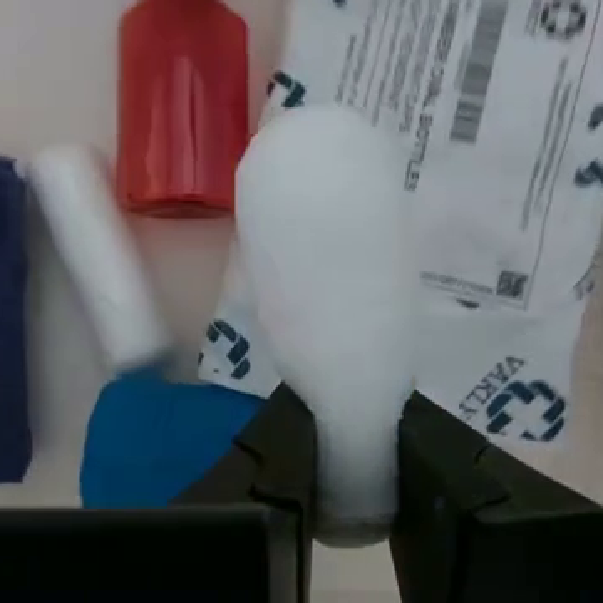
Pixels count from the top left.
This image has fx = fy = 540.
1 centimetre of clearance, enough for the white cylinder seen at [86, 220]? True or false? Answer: False.
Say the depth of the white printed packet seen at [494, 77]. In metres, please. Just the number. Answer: 0.16
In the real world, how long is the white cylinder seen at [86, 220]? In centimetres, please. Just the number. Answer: 8
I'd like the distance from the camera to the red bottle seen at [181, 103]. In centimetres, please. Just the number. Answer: 17
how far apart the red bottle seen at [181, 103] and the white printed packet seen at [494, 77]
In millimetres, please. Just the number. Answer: 95
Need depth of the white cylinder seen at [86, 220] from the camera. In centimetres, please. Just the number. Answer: 19
